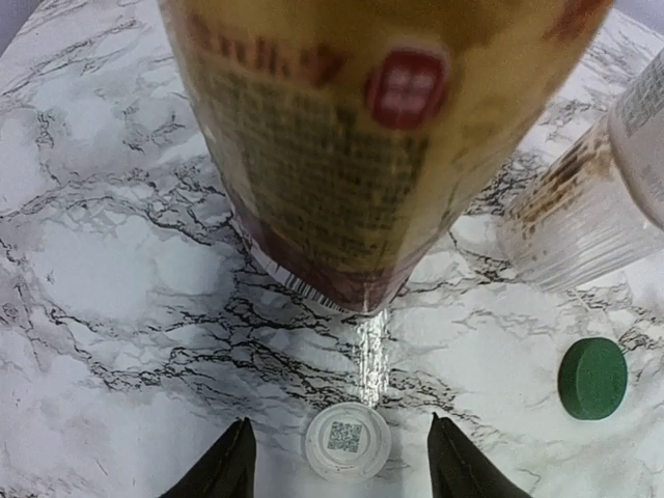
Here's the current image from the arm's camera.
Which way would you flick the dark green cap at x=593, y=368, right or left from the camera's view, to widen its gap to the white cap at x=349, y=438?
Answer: Right.
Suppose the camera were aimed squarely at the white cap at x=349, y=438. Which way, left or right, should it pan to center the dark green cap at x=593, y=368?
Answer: Right.
